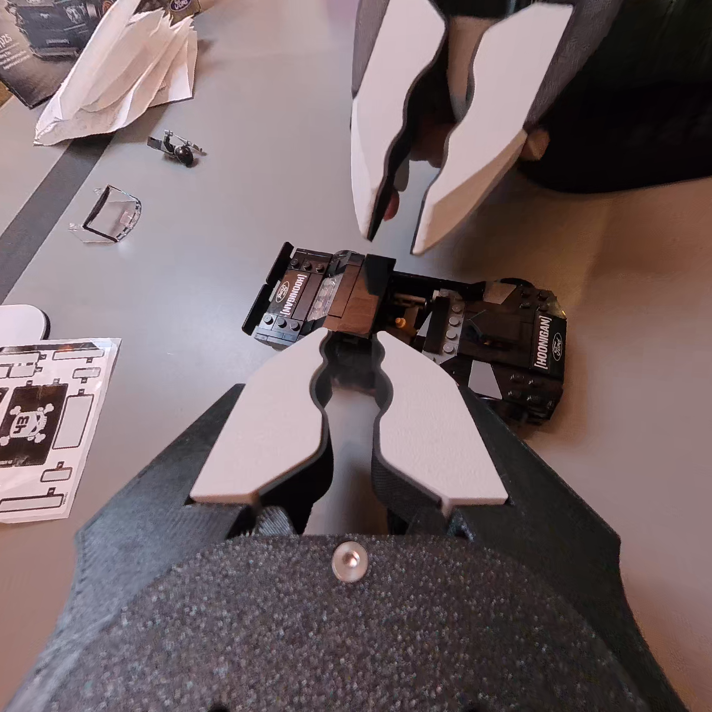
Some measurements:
Of the spot at pixel [305, 507] and the spot at pixel [89, 250], the one in front from the camera's view is the spot at pixel [305, 507].
Measured from the camera, the spot at pixel [253, 196] is 250 millimetres away.
The spot at pixel [181, 505] has a depth from the camera of 60 millimetres.
Comparing how far the spot at pixel [307, 161] and the spot at pixel [441, 143] are from the camera, the farther is the spot at pixel [307, 161].
Measured from the camera, the spot at pixel [98, 284] is 227 millimetres away.
